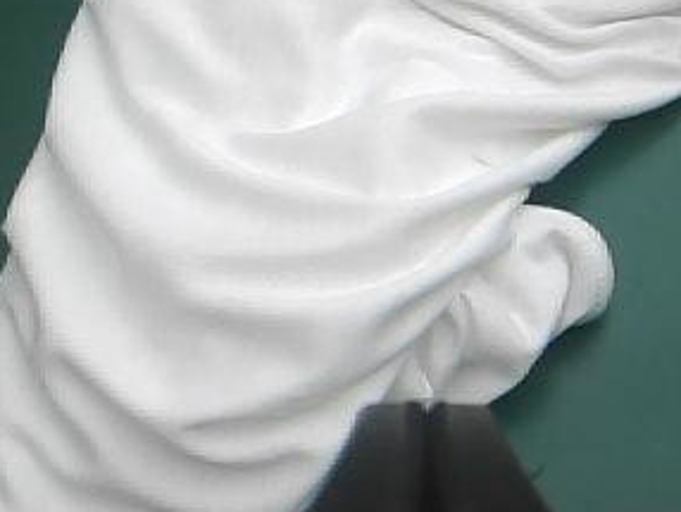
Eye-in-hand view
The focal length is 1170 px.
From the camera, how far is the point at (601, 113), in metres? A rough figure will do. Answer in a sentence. Relative to the camera, the point at (601, 113) sits at a depth of 0.35 metres.
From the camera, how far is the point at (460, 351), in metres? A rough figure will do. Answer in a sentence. Relative to the camera, the point at (460, 351) sits at a depth of 0.32 metres.
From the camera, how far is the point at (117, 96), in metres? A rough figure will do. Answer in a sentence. Relative to the camera, the point at (117, 96) sits at a depth of 0.34 metres.
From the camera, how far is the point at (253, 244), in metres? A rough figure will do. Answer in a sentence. Relative to the camera, the point at (253, 244) sits at a depth of 0.31 metres.
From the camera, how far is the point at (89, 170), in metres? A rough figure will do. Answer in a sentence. Relative to the camera, the point at (89, 170) sits at a depth of 0.33 metres.
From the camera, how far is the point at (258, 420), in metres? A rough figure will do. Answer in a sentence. Relative to the camera, the point at (258, 420) sits at a depth of 0.31 metres.
